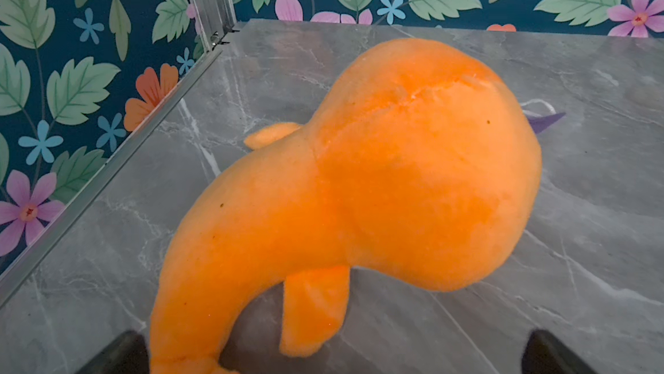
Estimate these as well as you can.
What's the sideways correction so the jaws line up with the orange plush toy at (400, 187)?
a. left: 0.024 meters
b. right: 0.024 meters
=> b
Given the gripper's current pointing direction, how far ahead of the fingertips is the orange plush toy at (400, 187)?
a. 0.143 meters
b. 0.071 meters
=> b
